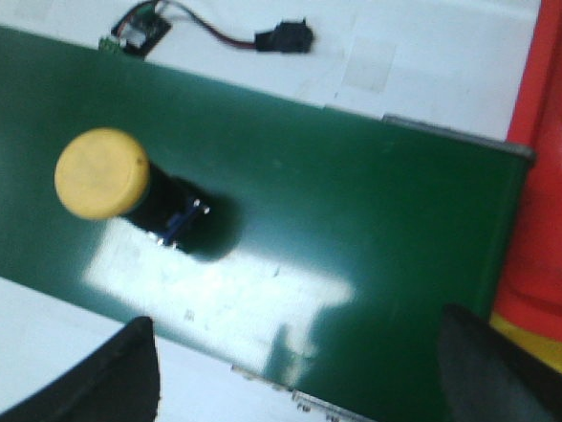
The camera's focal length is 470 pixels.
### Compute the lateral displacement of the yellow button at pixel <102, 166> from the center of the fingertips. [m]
0.075 metres to the left.

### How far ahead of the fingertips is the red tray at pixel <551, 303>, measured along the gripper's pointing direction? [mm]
~144 millimetres.

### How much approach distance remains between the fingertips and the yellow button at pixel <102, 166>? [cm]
~7.5 centimetres.

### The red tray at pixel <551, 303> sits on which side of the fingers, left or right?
Right.

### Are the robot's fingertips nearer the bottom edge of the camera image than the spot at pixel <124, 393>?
No.

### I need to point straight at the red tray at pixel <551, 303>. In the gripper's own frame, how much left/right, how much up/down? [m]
0.146 metres to the right, 0.072 metres down.

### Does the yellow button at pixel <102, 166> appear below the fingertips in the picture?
No.

